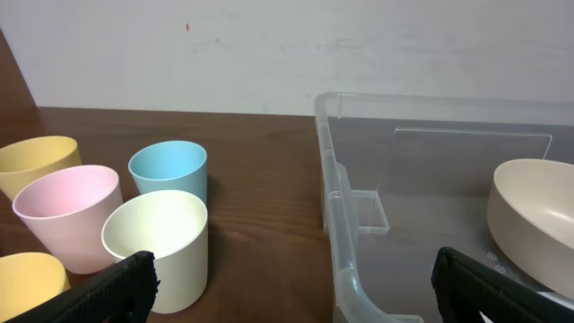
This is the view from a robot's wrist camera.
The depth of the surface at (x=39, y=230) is 234 millimetres.
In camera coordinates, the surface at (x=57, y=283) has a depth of 196 millimetres.
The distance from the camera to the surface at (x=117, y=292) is 75 millimetres.
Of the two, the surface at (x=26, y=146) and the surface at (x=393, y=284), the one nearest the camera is the surface at (x=393, y=284).
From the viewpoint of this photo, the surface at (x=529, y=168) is 321 millimetres away.
